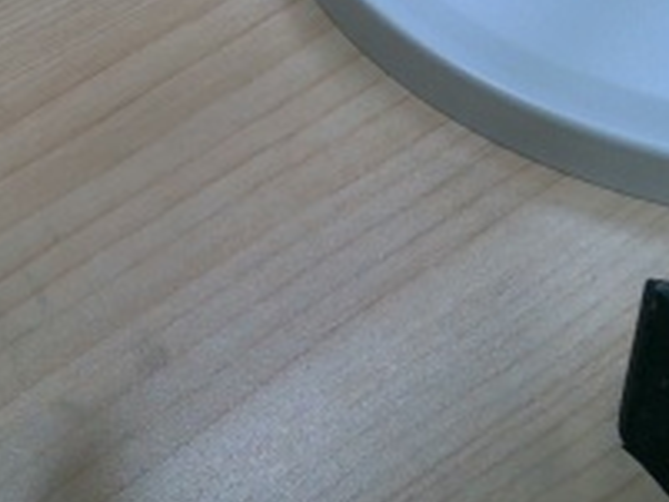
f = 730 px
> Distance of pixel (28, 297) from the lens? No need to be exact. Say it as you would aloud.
Thirteen centimetres.
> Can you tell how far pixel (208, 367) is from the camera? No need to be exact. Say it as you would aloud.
Twelve centimetres.
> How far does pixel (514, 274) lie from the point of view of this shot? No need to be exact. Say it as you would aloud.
Thirteen centimetres.
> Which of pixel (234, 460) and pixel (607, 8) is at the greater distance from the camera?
Pixel (607, 8).
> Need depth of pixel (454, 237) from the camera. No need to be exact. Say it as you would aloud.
Thirteen centimetres.
